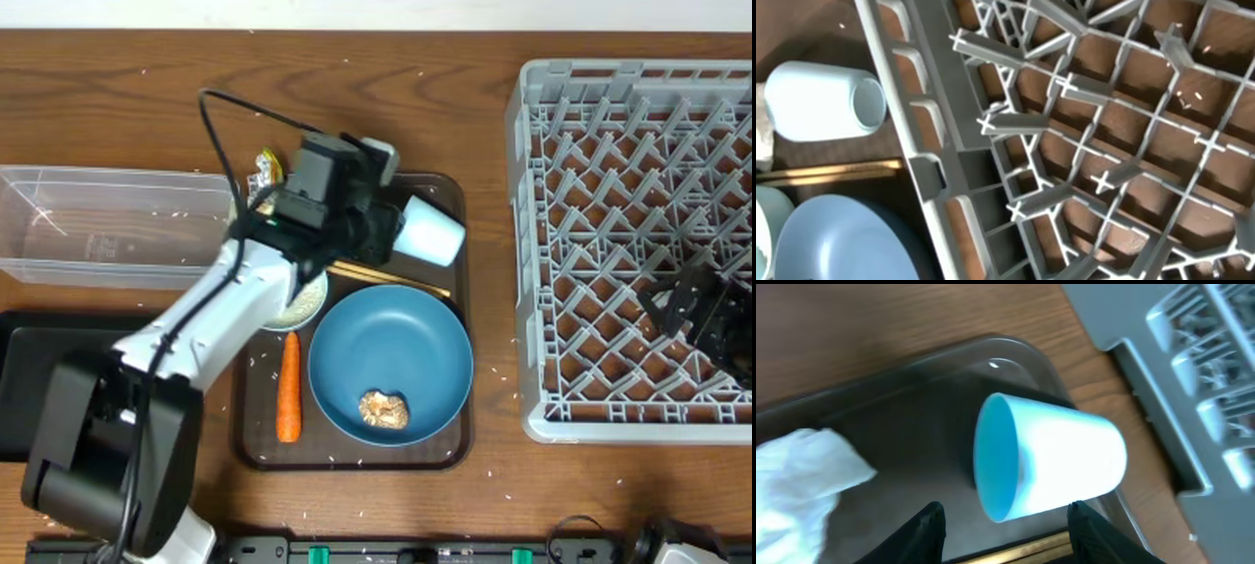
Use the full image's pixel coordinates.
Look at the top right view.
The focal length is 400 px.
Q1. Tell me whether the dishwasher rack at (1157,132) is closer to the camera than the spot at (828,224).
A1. Yes.

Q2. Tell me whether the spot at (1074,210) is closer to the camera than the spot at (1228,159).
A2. No.

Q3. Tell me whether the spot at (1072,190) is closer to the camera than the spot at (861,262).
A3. Yes.

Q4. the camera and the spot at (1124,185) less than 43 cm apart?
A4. Yes.

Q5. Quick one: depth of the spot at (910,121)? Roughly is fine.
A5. 26 cm.

